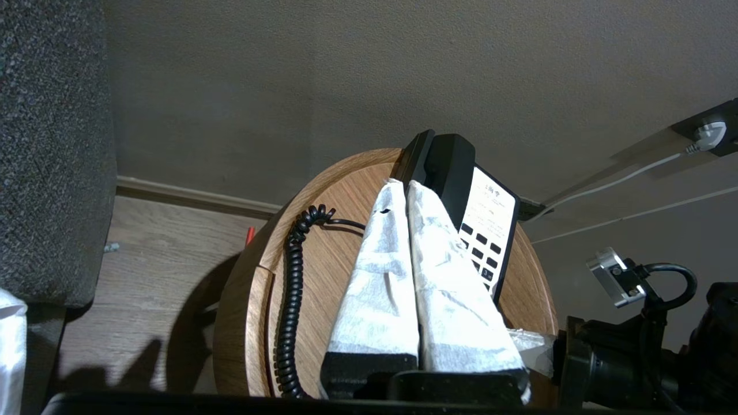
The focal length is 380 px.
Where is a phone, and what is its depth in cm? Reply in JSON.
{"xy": [436, 163], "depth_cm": 37.8}
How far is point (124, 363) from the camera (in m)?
0.745
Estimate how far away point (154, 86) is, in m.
0.482
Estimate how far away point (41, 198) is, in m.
0.258
